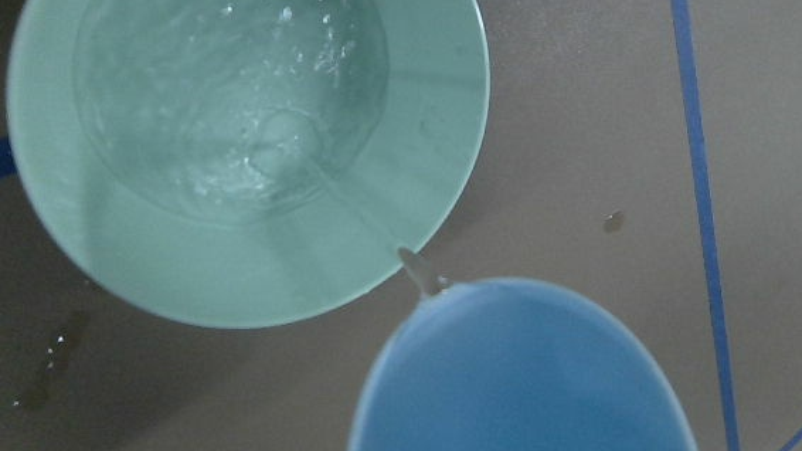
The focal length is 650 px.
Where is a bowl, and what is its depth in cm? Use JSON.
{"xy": [247, 94], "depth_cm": 20.2}
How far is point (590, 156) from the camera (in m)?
0.286
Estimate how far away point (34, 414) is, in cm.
19.5
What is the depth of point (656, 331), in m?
0.340
